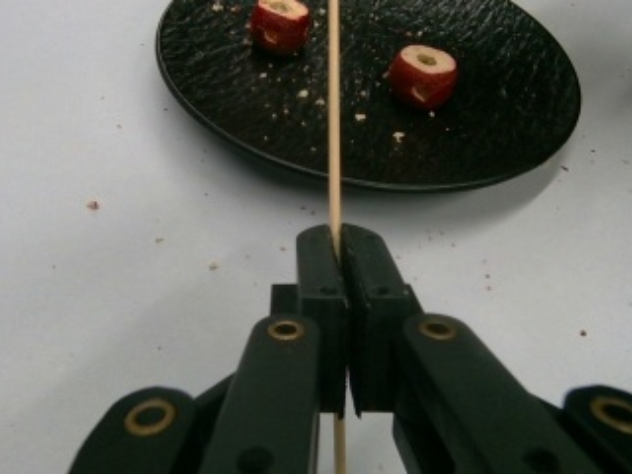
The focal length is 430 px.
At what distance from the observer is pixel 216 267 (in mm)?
155

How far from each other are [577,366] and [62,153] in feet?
0.710

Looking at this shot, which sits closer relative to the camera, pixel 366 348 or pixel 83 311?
pixel 366 348

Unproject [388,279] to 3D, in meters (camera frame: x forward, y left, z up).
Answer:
(0.082, -0.013, -0.008)

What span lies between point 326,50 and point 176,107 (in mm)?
87

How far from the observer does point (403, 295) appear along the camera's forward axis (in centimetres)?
7.7

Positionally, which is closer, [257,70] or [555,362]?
[555,362]

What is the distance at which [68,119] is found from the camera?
0.191 m

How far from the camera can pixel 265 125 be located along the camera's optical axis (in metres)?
0.180

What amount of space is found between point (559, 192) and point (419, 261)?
0.083 metres

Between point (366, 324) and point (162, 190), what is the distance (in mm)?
126

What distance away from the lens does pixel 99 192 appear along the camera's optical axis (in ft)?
0.554

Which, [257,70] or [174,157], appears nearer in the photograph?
[174,157]

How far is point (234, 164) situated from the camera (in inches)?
7.35

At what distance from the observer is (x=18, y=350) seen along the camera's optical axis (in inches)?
5.08

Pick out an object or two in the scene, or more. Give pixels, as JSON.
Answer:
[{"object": "thin skewer", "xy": [332, 127]}]

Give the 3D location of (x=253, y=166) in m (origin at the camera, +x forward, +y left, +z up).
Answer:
(0.187, 0.028, 0.031)

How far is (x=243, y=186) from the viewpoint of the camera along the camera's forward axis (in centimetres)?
18.0
